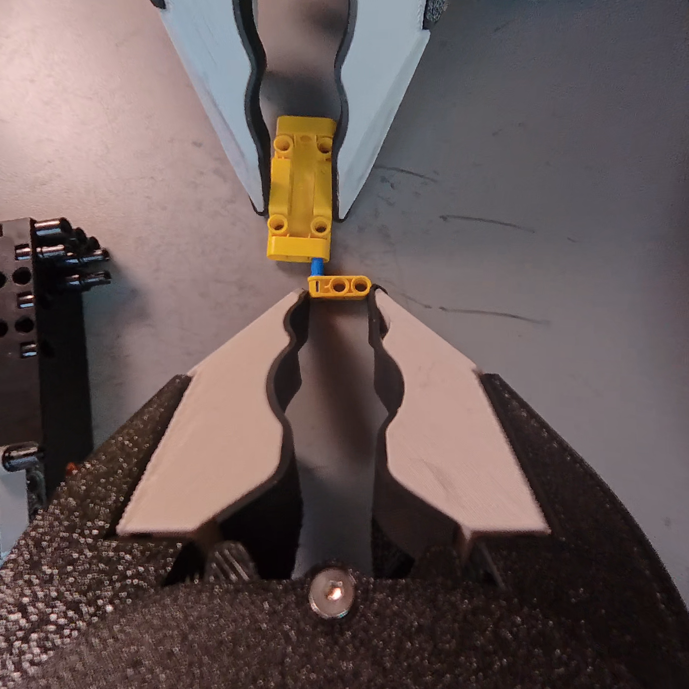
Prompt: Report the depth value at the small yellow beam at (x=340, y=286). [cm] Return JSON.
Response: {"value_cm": 15.2}

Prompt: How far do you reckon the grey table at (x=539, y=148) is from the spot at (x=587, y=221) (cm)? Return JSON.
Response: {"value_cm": 3.6}

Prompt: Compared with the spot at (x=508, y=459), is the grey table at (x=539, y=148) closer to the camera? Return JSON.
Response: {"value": false}

